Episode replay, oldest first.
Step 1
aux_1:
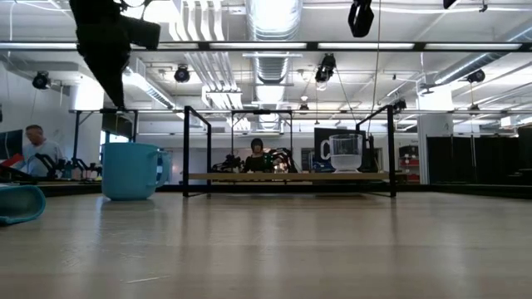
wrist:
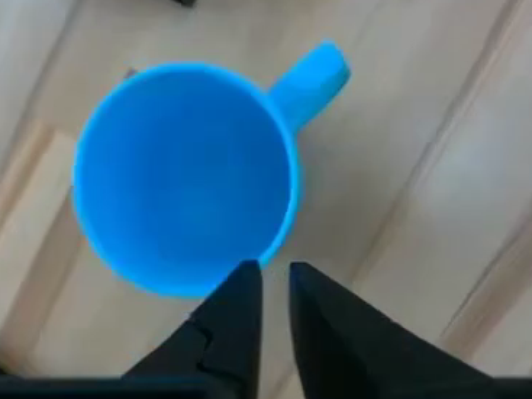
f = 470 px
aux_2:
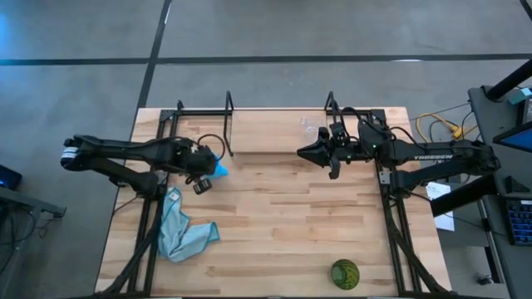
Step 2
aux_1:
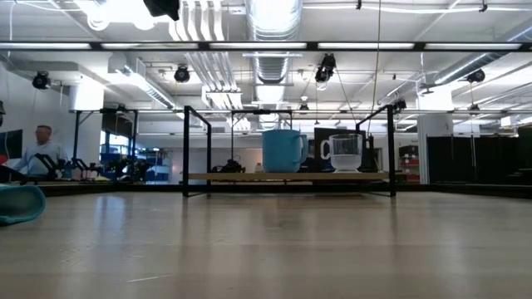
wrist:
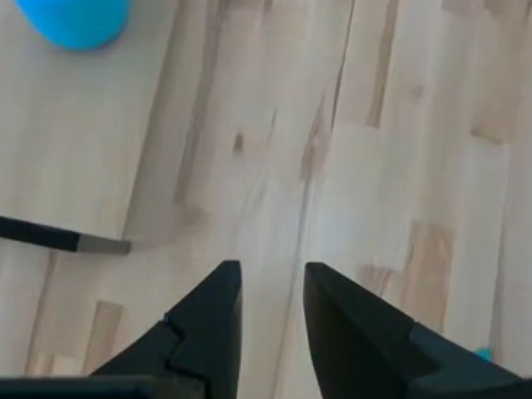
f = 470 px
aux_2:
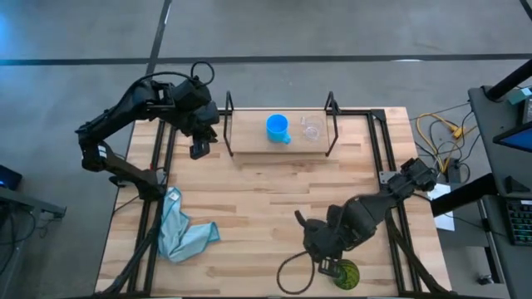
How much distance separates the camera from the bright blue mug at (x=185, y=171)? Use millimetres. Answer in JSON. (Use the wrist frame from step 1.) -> {"value_mm": 209}
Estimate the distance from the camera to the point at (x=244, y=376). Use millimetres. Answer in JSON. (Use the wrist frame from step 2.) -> {"value_mm": 418}
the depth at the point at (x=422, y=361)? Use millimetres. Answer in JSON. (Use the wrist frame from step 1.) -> {"value_mm": 63}
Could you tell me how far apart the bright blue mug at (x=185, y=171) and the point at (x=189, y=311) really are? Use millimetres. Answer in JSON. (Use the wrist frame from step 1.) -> {"value_mm": 104}
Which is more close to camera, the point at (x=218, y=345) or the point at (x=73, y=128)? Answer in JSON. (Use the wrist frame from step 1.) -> {"value": "point at (x=218, y=345)"}
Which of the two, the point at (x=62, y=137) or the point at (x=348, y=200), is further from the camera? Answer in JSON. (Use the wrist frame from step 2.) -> {"value": "point at (x=348, y=200)"}
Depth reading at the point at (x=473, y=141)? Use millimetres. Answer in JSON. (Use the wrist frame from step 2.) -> {"value_mm": 482}
